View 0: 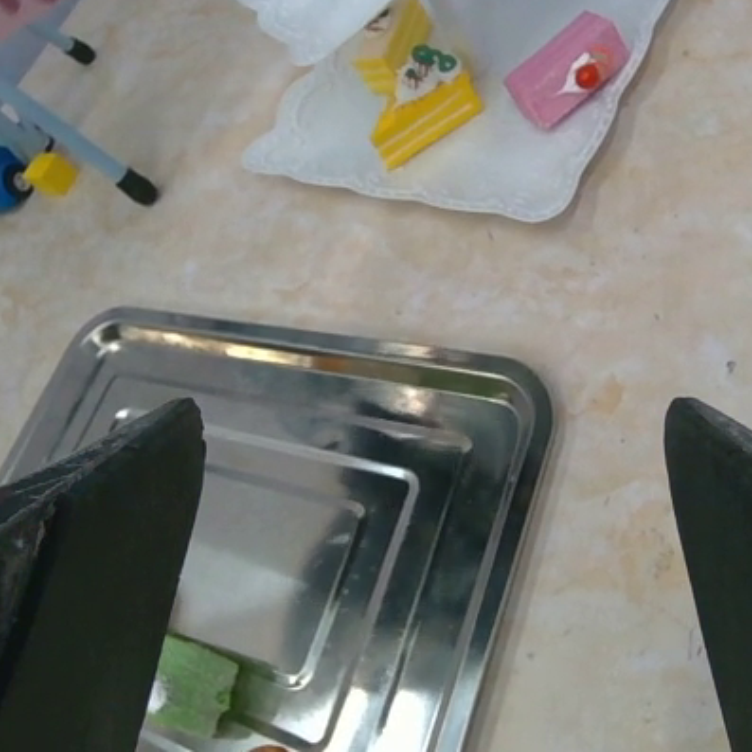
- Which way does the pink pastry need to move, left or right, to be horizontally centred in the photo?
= left
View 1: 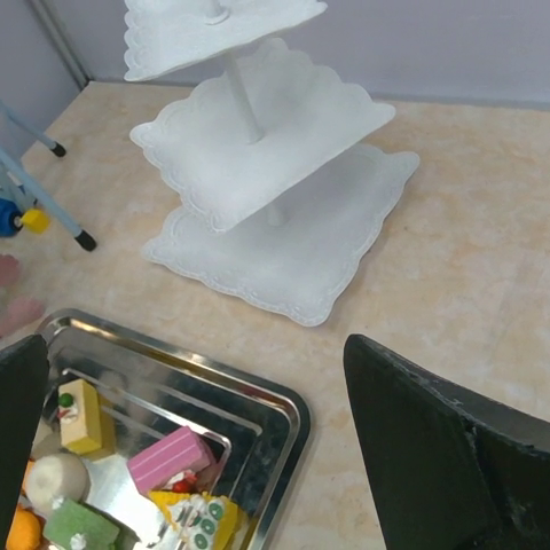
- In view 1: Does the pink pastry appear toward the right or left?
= left
